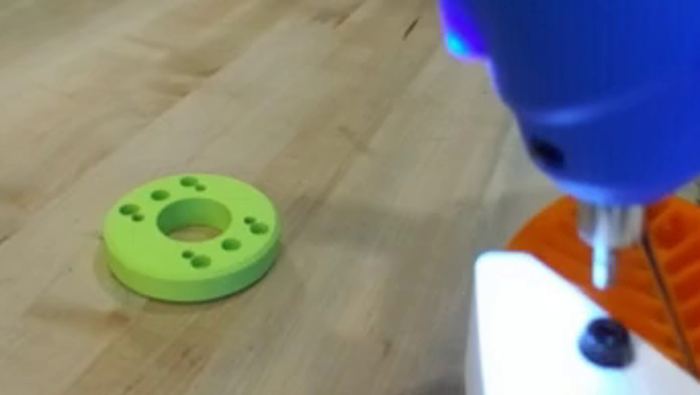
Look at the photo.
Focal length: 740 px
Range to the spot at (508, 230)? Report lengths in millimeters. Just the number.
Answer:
451
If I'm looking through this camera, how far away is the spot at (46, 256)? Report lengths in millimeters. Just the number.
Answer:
402
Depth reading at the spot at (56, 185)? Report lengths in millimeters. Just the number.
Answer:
449
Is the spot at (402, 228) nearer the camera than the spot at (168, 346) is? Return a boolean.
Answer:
false
